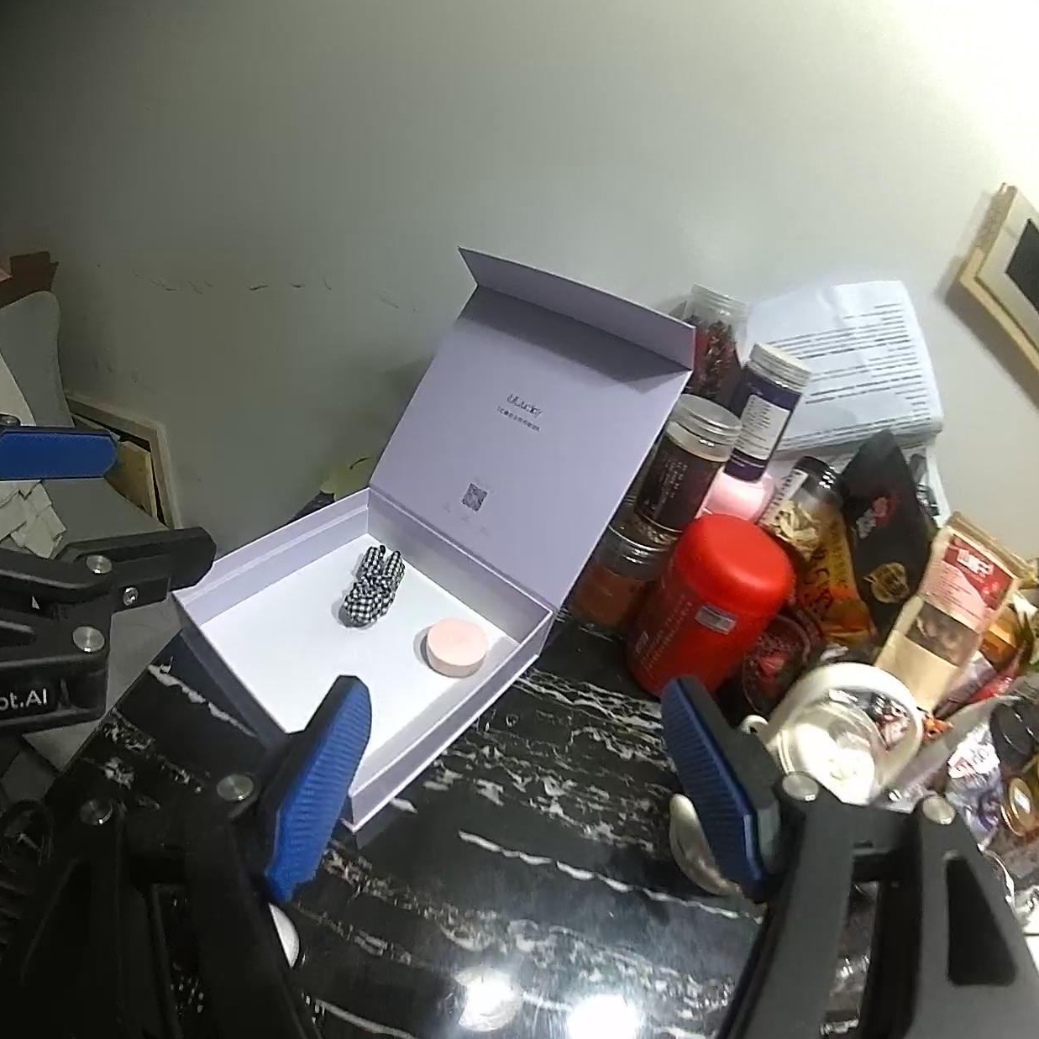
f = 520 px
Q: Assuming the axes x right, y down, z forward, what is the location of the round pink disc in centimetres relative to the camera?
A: (-4.7, 8.1, 41.2)
